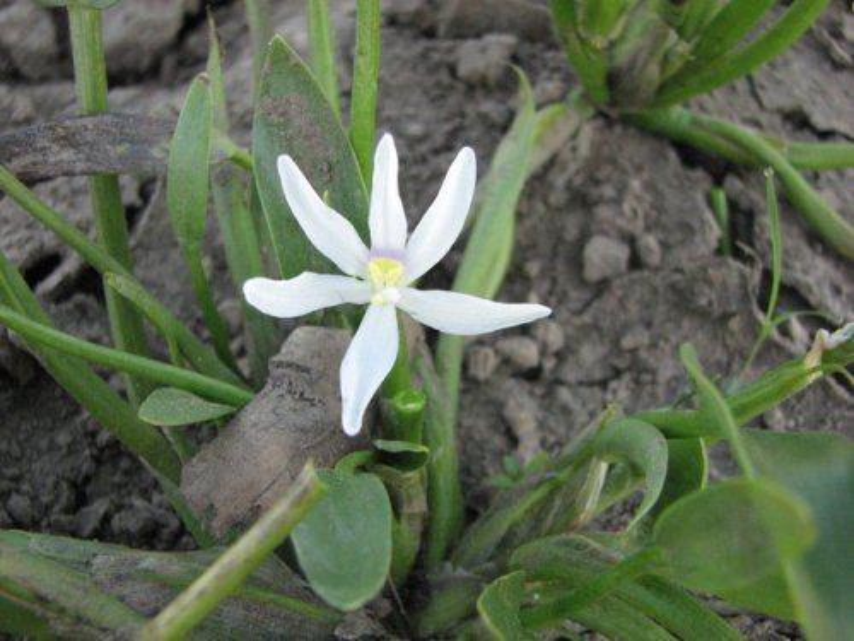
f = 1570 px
Q1. The broad green leaf at (x=310, y=149) closer than the narrow green leaf at (x=479, y=284)?
(A) Yes
(B) No
A1. A

Q2. How far into the scene is the green stem at (x=106, y=185), counting from the camera?
(A) 9.7 centimetres
(B) 14.5 centimetres
A2. B

Q3. Of the two, pixel (x=590, y=139) and the white flower at (x=383, y=272), which one is farther back?
(A) the white flower at (x=383, y=272)
(B) pixel (x=590, y=139)
A3. B

Q4. distance from camera to pixel (x=579, y=144)?
(A) 7.0 centimetres
(B) 18.2 centimetres
(C) 11.3 centimetres
(D) 29.4 centimetres
A4. B

Q5. what is distance of pixel (x=625, y=146) to the camera
(A) 26.4 centimetres
(B) 18.3 centimetres
(C) 12.7 centimetres
(D) 38.1 centimetres
A5. B

Q6. Looking at this photo, what's the depth of pixel (x=460, y=74)?
(A) 32.2 centimetres
(B) 54.6 centimetres
(C) 19.0 centimetres
(D) 92.4 centimetres
A6. C

Q7. Let me check the distance from the white flower at (x=383, y=272) to the broad green leaf at (x=310, y=149).
A7. 1.7 centimetres

Q8. how far away is the narrow green leaf at (x=479, y=284) from the green stem at (x=106, y=185)
(A) 1.8 centimetres
(B) 4.0 centimetres
(C) 1.2 centimetres
(D) 2.7 centimetres
A8. B

